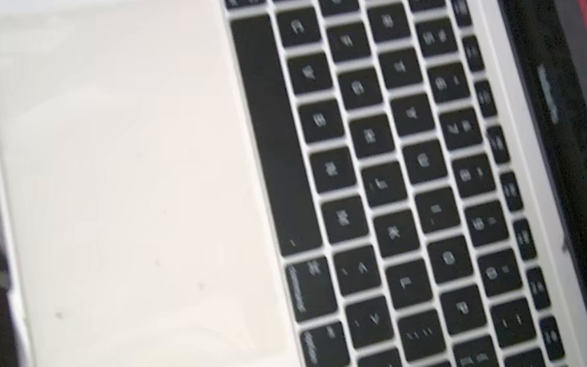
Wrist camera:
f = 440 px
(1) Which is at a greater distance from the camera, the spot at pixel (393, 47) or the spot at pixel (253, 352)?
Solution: Farther: the spot at pixel (393, 47)
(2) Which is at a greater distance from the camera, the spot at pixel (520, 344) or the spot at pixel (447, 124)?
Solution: Farther: the spot at pixel (447, 124)
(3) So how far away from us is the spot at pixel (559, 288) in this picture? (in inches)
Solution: It's 6.5 inches away.
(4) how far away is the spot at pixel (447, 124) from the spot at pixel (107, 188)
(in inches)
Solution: Close to 5.3 inches.
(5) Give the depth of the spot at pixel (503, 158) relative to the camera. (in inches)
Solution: Estimated at 7.0 inches.
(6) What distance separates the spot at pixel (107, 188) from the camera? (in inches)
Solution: Around 6.9 inches.
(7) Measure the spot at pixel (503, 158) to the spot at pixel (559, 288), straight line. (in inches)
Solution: Approximately 2.1 inches.
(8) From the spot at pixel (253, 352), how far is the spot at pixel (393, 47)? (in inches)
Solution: About 5.1 inches apart.
